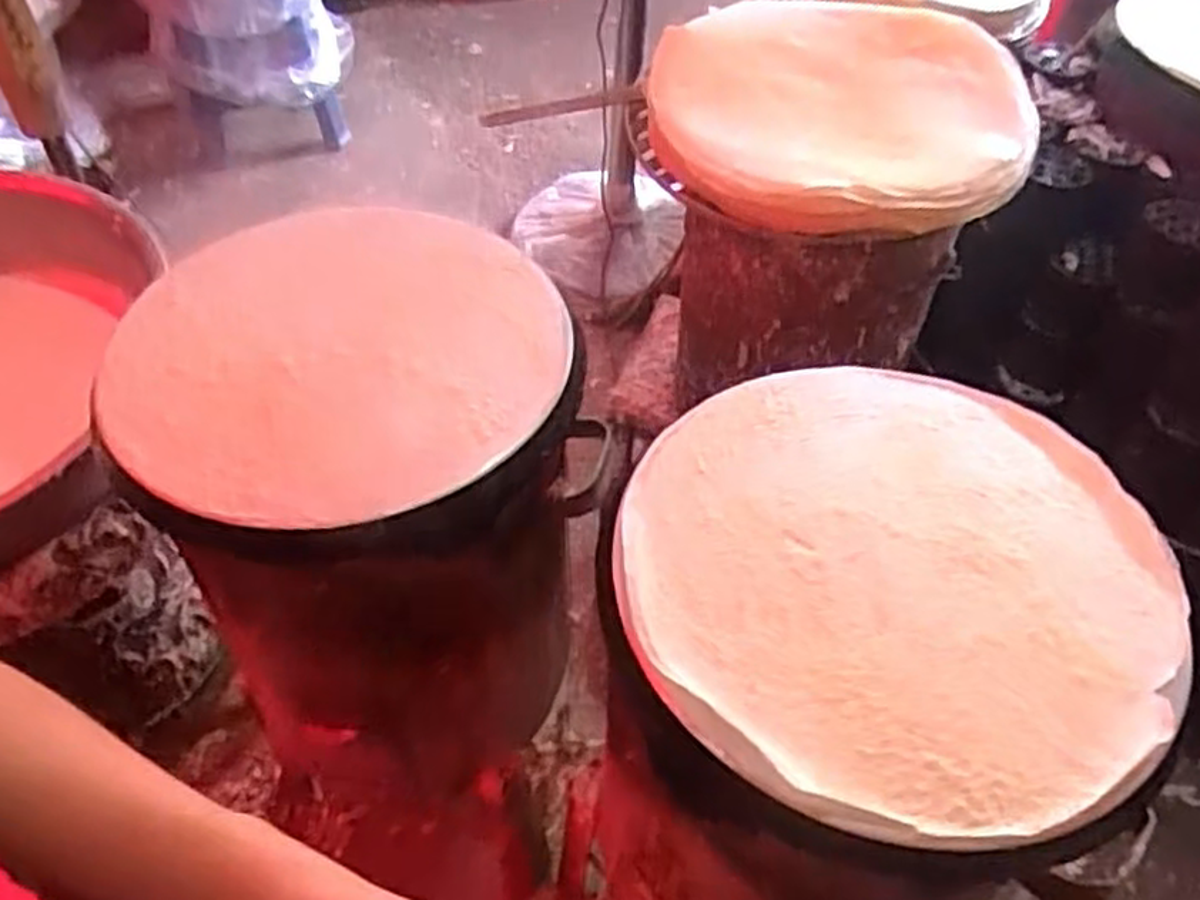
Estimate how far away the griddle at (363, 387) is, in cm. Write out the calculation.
Endpoints: (97, 372), (571, 372)
Real size ≈ 39.1 cm
Apparent size = 571 - 97 = 474 px
Focal length ≈ 970 px
Depth = focal length · real size / apparent size = 970 · 39.1 / 474 = 80.0 cm
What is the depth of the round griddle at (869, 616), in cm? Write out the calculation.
Endpoints: (614, 608), (1191, 608)
Real size ≈ 39.5 cm
Apparent size = 1191 - 614 = 577 px
Depth = focal length · real size / apparent size = 970 · 39.5 / 577 = 66.4 cm
